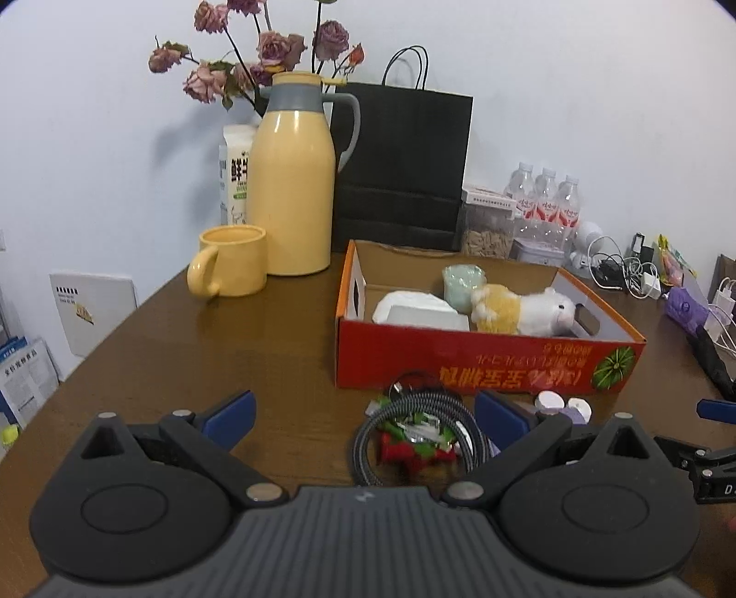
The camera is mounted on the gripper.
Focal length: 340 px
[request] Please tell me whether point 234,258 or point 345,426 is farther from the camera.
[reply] point 234,258
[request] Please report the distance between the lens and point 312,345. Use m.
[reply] around 0.358 meters
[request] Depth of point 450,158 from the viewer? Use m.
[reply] around 0.570 meters
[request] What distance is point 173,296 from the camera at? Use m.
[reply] around 0.427 meters
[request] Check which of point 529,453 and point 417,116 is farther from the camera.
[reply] point 417,116
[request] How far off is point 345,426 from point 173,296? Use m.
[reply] around 0.322 meters
